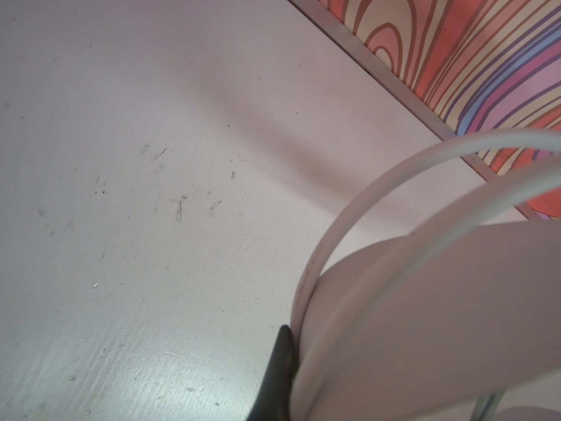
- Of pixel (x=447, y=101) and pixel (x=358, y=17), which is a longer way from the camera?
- pixel (x=447, y=101)
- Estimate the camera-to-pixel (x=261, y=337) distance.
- 233 millimetres
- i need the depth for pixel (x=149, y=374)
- 205 millimetres
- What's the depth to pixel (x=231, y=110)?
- 212 millimetres
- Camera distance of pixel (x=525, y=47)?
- 201 millimetres
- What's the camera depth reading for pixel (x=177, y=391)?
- 212 millimetres
